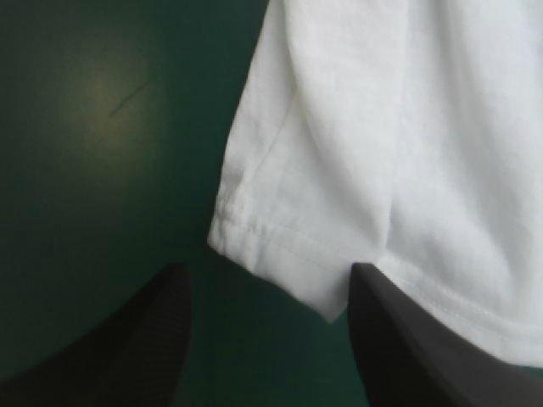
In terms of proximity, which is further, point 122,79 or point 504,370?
point 122,79

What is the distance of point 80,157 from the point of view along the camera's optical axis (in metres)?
0.158

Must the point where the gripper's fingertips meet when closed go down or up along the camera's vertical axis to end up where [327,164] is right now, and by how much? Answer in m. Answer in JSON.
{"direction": "up", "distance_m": 0.038}

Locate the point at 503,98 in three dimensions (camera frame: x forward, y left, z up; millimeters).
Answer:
(140, -78, 28)

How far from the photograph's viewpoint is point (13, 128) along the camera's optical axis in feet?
0.515

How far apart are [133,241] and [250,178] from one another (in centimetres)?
5.5

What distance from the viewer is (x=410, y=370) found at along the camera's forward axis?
7.5 centimetres

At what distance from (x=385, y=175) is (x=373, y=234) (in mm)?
21

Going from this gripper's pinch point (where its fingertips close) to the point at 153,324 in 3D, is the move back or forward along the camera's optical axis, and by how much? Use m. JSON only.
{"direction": "back", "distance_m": 0.032}

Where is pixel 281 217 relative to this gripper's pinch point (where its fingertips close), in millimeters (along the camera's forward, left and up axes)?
(30, -3, 19)

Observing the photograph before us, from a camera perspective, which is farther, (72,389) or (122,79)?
(122,79)

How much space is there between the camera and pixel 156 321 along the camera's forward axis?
89 millimetres

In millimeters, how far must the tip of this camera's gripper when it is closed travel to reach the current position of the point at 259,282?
47

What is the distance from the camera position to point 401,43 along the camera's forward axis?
0.140 m

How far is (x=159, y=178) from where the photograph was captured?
158mm

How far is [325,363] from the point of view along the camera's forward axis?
0.575 feet

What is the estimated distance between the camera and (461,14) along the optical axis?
136 millimetres

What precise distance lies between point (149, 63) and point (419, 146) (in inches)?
3.90

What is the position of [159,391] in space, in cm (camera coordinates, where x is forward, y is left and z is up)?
(9.2, 2.4, -4.5)

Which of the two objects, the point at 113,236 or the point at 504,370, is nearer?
the point at 504,370

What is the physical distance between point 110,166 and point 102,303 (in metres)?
0.060

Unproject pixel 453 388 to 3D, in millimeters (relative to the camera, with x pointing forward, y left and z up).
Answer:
(63, -27, -30)

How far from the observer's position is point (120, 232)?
16.6 centimetres

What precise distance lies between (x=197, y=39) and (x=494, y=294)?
13.7cm
